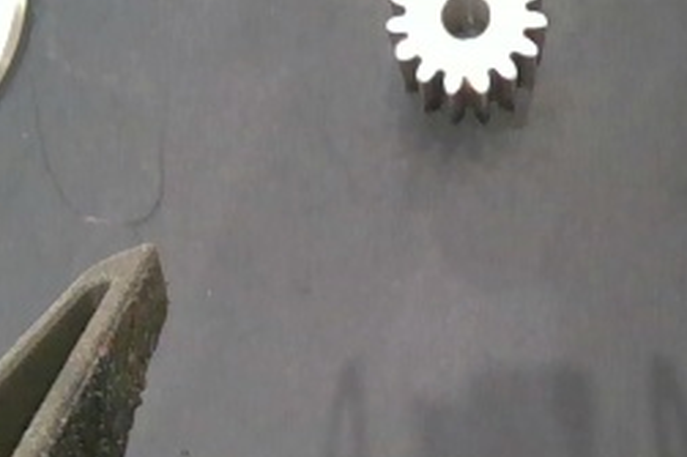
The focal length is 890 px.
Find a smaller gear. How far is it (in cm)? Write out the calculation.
Pixel: (472, 23)
Opposite edges: (394, 15), (539, 44)
Apparent span = sqrt((539 - 394)^2 + (44 - 15)^2) = 148 px
Real span ≈ 4.6 cm
Depth = focal length * real span / apparent span = 890 * 4.6 / 148 = 27.7 cm
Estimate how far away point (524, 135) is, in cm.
30.6
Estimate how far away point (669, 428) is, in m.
0.297
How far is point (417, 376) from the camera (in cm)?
30.5
